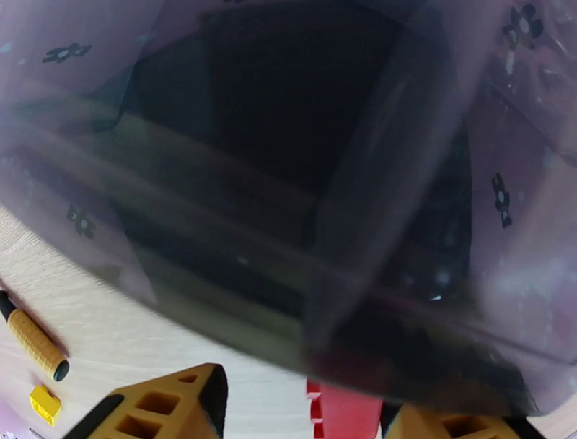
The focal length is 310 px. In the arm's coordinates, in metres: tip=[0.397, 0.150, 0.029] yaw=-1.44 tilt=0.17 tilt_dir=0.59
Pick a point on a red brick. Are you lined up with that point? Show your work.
Red brick: at (345, 412)
Where the gripper would land: (308, 339)
Error right in the picture ≈ 0.013 m
Error up in the picture ≈ -0.006 m
Picture right, in the arm's axes = (cos(yaw), sin(yaw)) = (cos(-1.44), sin(-1.44)) = (0.130, -0.991)
Picture up, in the arm's axes = (-sin(yaw), cos(yaw)) = (0.991, 0.130)
Move = error right · picture right + error up · picture up = 0.013 · (0.130, -0.991) + (-0.006) · (0.991, 0.130) = (-0.004, -0.014) m
Goal = tip + move = (0.397, 0.150) + (-0.004, -0.014) = (0.393, 0.136) m
Distance to move = √((-0.004)² + (-0.014)²) = 0.015 m
Lined up (within 0.02 m)? 0.015 < 0.02, so yes
